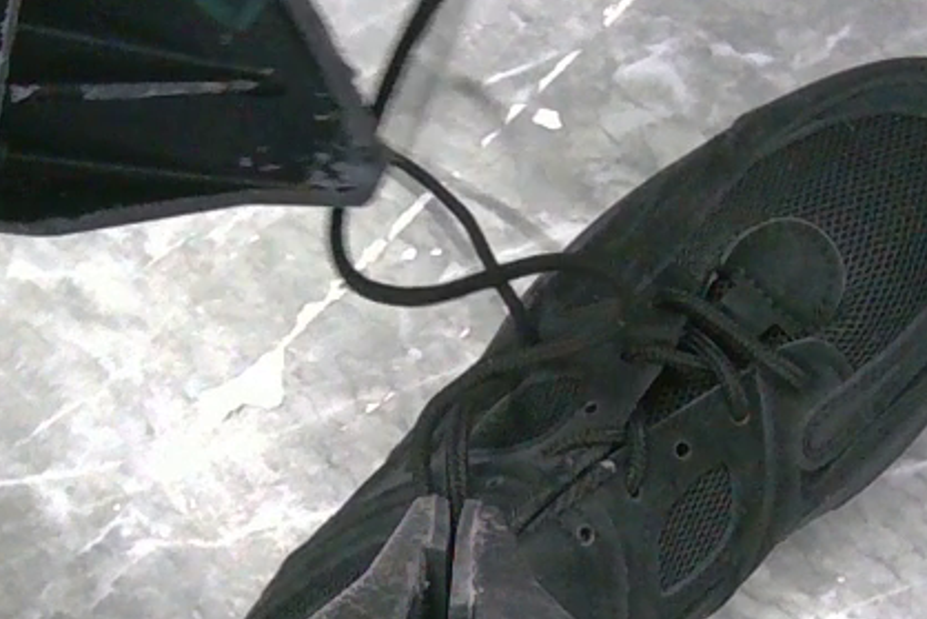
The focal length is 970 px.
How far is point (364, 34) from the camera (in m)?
0.31
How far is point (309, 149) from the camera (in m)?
0.17
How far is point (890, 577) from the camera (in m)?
0.29
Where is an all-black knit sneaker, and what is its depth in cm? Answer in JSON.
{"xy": [708, 378], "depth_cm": 22.6}
